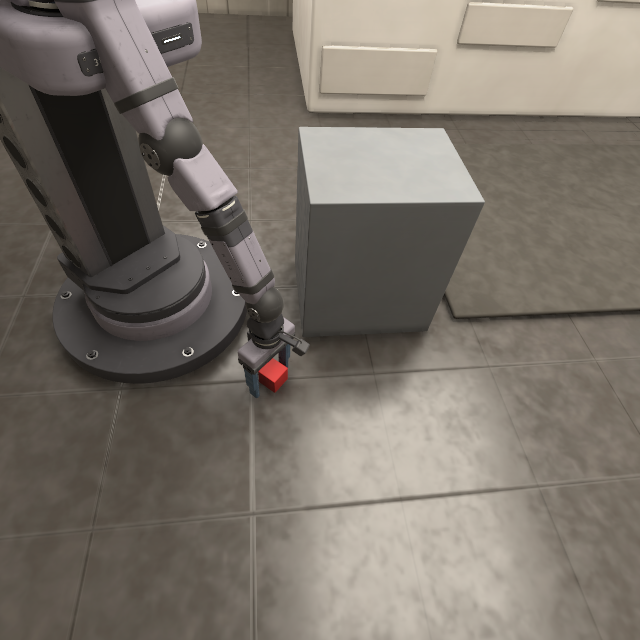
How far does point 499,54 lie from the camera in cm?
173.4

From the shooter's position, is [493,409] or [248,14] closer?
[493,409]

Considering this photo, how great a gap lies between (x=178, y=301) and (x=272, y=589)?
2.029 feet

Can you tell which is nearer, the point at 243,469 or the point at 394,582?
the point at 394,582

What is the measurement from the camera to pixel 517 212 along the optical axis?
1.462 m

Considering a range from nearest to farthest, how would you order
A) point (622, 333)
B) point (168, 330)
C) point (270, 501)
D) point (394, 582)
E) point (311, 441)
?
point (394, 582)
point (270, 501)
point (311, 441)
point (168, 330)
point (622, 333)

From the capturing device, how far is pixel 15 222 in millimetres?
1295

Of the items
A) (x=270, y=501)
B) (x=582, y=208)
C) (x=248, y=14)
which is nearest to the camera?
(x=270, y=501)

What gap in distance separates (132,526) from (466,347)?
86.9 cm

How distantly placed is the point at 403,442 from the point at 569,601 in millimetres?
401

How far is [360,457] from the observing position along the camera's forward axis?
2.991 ft

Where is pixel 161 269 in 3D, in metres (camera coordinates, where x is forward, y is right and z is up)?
(1.011, -0.381, 0.121)

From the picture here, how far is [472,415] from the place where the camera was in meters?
0.992

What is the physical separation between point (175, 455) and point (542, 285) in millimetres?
1100

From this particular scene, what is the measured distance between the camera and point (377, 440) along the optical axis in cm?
93.8

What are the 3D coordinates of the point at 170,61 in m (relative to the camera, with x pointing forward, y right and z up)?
(0.631, -0.224, 0.388)

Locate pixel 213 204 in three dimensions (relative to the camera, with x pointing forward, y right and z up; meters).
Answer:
(0.637, -0.161, 0.175)

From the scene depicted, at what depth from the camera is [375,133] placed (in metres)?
0.942

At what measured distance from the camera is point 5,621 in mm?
700

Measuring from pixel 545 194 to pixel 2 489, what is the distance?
180.1 cm

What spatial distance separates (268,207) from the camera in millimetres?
1423

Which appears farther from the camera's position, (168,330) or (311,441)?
(168,330)
